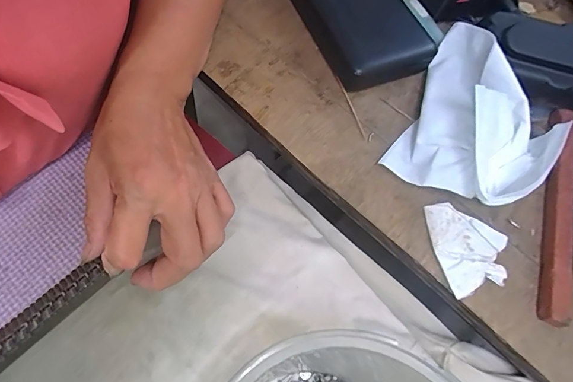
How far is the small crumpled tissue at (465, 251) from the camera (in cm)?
23.0
